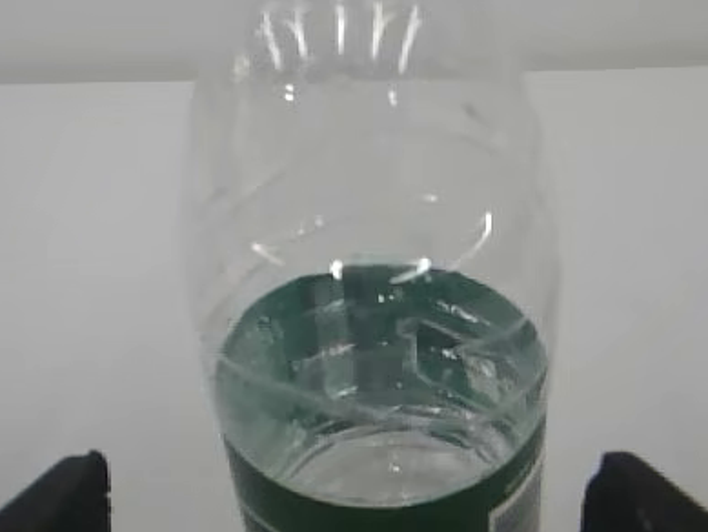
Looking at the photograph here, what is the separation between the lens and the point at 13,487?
0.242 meters

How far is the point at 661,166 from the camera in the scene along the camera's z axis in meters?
0.343

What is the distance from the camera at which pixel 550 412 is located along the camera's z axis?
24.8cm

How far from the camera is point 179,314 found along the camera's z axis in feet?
0.970

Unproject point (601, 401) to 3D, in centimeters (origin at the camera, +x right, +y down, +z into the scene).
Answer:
(6.9, 3.8, 24.9)

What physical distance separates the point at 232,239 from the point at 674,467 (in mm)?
172

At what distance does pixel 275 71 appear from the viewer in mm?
438

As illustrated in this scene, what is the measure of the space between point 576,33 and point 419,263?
167 millimetres

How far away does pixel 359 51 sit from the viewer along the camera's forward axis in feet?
1.412

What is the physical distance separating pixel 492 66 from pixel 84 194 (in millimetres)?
195

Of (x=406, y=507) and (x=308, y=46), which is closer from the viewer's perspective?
(x=406, y=507)

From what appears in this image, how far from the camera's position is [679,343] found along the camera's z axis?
0.265m

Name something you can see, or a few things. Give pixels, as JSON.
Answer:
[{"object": "Cestbon-labelled water bottle", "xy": [375, 423]}]

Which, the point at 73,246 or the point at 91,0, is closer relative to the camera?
the point at 73,246

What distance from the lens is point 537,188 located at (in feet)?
1.113

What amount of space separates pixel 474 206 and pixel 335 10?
142mm

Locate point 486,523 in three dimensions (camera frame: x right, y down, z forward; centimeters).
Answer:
(1.9, 3.8, 13.0)
